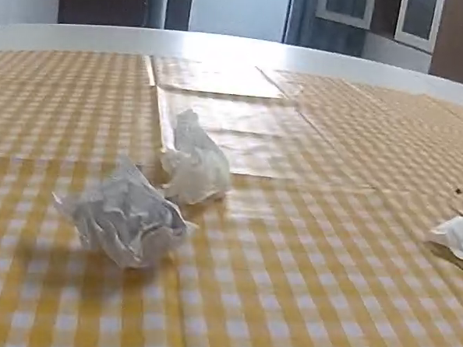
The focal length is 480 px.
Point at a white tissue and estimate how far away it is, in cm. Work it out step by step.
Position in the image: (121, 216)
Edges: (101, 183), (155, 264)
Apparent span = √((155 - 101)² + (264 - 183)²) = 97 px
True span ≈ 5.2 cm
Distance from the camera = focal length × true span / apparent span = 480 × 5.2 / 97 = 25.7 cm
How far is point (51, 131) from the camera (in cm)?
44.8
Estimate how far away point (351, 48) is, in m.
3.171
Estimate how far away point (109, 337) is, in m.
0.224
